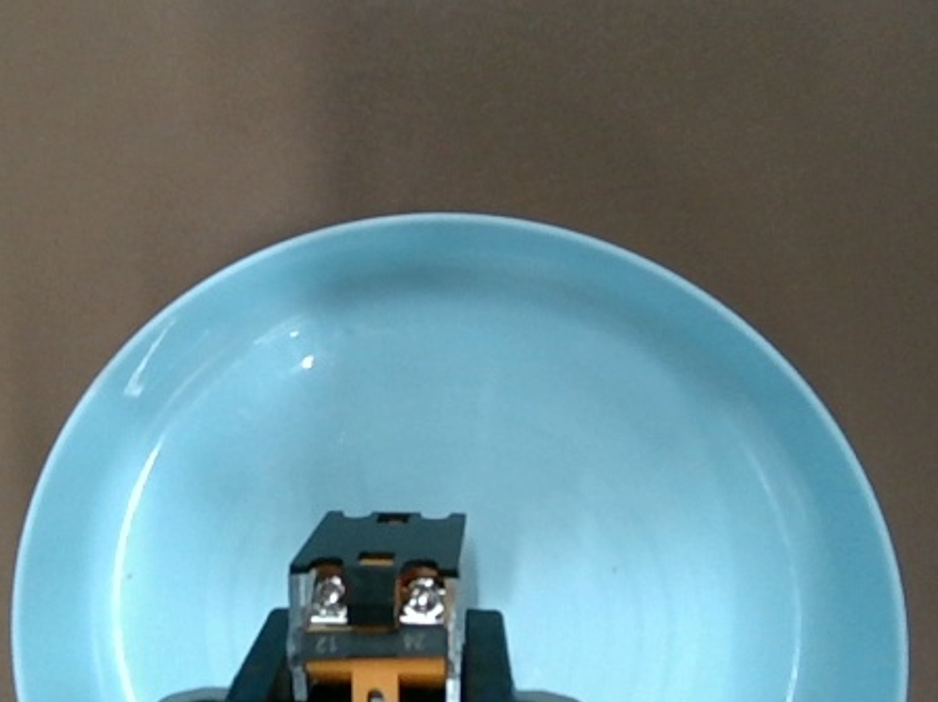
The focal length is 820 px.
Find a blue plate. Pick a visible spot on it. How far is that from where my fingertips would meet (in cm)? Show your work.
Where the fingertips would meet: pixel (382, 684), depth ≈ 16.4 cm
Blue plate: pixel (682, 551), depth ≈ 17.8 cm
Ahead = object depth - fingertip depth = 17.8 - 16.4 = 1.4 cm
Right of the fingertips ≈ 6.5 cm
Down from the fingertips ≈ -2.4 cm
Total distance = sqrt(ahead^2 + right^2 + down^2) = sqrt(1.4^2 + 6.5^2 + (-2.4)^2) = 7.1 cm
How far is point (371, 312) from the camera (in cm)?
17.7
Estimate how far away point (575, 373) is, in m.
0.174
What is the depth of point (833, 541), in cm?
16.7
